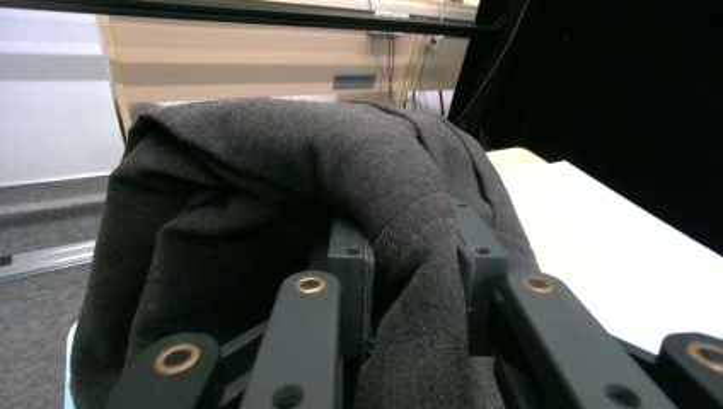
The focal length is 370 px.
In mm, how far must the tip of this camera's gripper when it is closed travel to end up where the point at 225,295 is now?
65

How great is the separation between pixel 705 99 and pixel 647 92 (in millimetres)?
158

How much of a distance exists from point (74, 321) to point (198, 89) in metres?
0.83

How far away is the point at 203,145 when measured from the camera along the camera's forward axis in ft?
0.35

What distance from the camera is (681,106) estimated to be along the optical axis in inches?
46.58

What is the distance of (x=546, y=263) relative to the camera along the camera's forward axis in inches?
19.41

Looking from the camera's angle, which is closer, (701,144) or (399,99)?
(701,144)

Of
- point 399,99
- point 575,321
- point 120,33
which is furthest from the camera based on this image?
point 399,99

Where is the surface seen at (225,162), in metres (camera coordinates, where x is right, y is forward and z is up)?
(-0.040, 0.109, 0.012)

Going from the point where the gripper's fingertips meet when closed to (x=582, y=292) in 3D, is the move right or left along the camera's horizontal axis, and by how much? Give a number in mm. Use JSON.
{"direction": "right", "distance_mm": 266}

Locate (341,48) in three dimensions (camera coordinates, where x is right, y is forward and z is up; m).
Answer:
(-0.084, 1.511, 0.639)

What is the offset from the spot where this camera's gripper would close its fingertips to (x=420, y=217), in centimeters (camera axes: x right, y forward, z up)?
(0.3, -3.1, 0.5)

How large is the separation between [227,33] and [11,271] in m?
0.96

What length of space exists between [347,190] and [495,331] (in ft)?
0.15

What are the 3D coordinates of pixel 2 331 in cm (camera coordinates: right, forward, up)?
(-88.0, 90.2, -31.1)

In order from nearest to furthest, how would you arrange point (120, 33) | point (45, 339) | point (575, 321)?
point (575, 321) < point (45, 339) < point (120, 33)

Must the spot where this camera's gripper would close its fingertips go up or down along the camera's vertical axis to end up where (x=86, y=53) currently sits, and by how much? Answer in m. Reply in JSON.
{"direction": "up", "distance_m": 0.451}

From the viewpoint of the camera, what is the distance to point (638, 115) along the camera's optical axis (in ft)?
4.23

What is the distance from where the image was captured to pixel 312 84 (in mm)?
1551

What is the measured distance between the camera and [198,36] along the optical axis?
123.3cm

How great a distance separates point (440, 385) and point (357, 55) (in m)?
1.63

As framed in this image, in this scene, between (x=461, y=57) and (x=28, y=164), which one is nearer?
(x=28, y=164)

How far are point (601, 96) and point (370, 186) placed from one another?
5.329ft

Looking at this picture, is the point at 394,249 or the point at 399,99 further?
the point at 399,99

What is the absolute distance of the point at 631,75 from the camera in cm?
128.4

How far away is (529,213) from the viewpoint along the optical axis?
0.58m

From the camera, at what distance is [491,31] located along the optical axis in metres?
1.44
